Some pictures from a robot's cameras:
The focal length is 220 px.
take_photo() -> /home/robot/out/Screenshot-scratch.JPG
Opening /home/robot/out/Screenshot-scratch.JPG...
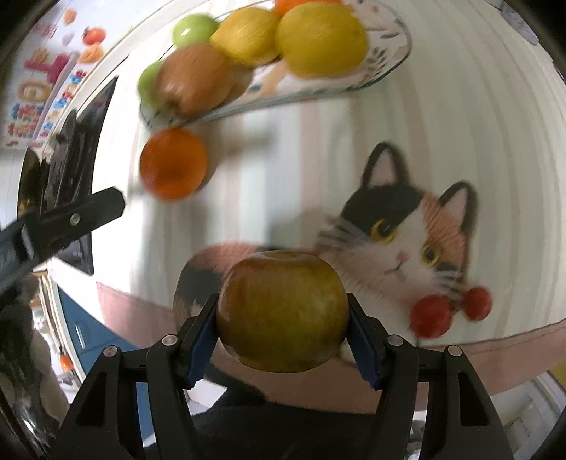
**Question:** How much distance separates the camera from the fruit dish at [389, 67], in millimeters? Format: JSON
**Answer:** {"estimate_mm": 100}

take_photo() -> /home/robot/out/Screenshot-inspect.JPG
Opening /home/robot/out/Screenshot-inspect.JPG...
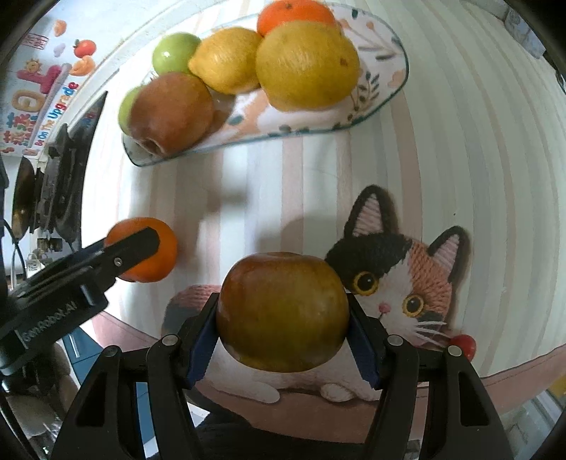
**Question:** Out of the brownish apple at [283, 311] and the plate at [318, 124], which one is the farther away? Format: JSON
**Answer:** {"estimate": "plate"}

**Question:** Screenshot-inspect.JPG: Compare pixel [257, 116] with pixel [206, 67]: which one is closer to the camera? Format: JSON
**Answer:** {"estimate": "pixel [206, 67]"}

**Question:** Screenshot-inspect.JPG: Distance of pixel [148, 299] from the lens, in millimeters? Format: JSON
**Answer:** {"estimate_mm": 198}

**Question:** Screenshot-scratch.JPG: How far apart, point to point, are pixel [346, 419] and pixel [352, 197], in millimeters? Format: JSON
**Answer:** {"estimate_mm": 198}

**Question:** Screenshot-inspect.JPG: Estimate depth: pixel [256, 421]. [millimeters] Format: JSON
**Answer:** {"estimate_mm": 164}

